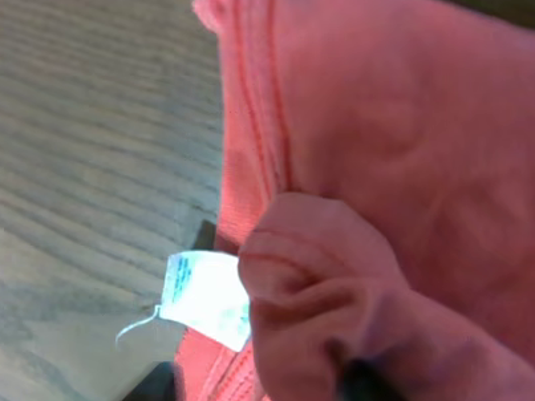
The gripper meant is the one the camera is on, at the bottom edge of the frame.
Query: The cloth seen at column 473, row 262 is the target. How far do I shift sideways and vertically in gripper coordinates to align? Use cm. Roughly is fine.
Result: right: 5 centimeters and up: 2 centimeters
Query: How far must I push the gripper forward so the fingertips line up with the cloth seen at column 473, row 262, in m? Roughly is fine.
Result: 0.02 meters
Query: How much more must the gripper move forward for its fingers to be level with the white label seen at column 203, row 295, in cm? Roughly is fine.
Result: 4 centimeters
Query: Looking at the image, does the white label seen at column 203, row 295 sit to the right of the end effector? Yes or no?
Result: no
